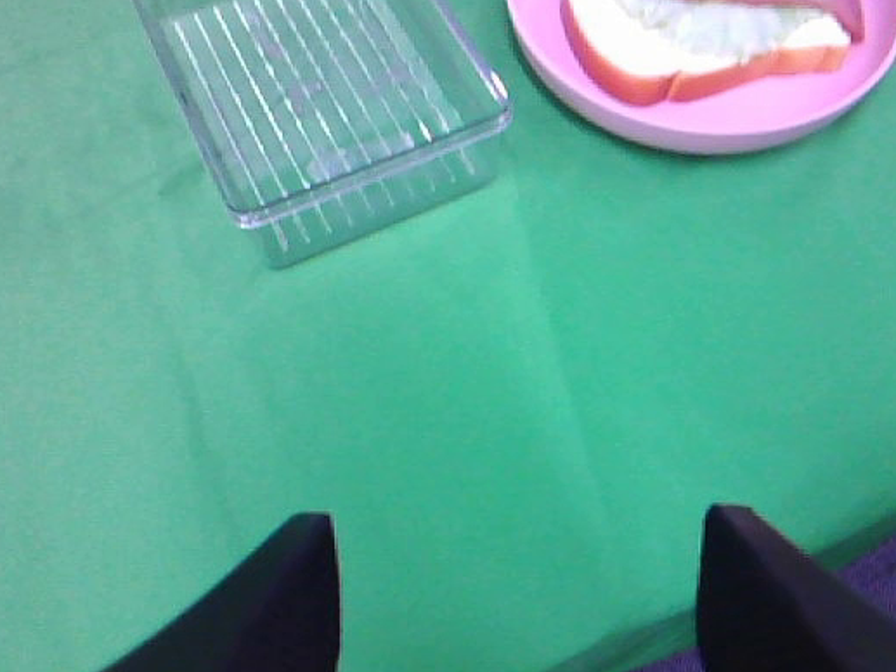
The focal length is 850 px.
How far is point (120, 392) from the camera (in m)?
0.372
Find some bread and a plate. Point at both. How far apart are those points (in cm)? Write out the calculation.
Bread: pixel (654, 45), depth ≈ 43.8 cm
Plate: pixel (766, 113), depth ≈ 44.8 cm
Difference in the image plane ≈ 6.8 cm
Depth difference = 44.8 - 43.8 = 1.0 cm
Distance = sqrt(difference in the image plane^2 + depth difference^2) = sqrt(6.8^2 + 1.0^2) = 6.9 cm
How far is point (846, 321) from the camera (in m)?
0.399
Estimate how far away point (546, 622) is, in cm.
33.5
